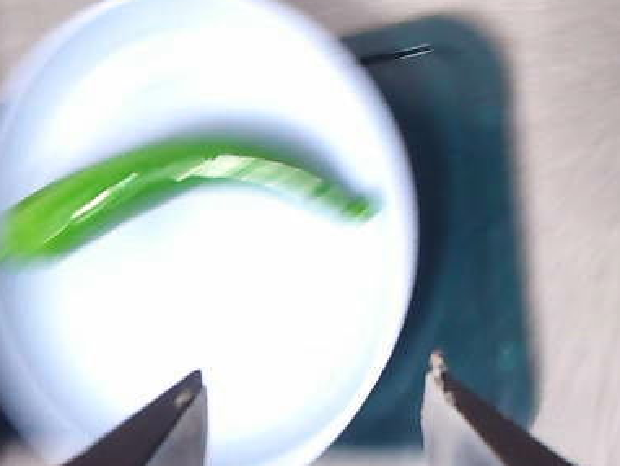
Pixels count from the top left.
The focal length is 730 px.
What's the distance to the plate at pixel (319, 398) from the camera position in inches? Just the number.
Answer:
10.7
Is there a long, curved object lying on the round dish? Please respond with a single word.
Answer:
Yes
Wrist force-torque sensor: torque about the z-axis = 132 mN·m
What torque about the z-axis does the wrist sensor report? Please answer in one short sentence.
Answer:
The wrist sensor reports a torque of 132 mN·m about the z-axis.
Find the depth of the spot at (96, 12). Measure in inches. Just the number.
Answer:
12.0
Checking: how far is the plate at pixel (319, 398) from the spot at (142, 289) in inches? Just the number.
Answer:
3.7
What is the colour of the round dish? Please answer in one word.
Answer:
White
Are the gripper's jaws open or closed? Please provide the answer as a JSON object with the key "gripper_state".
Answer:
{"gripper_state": "open"}
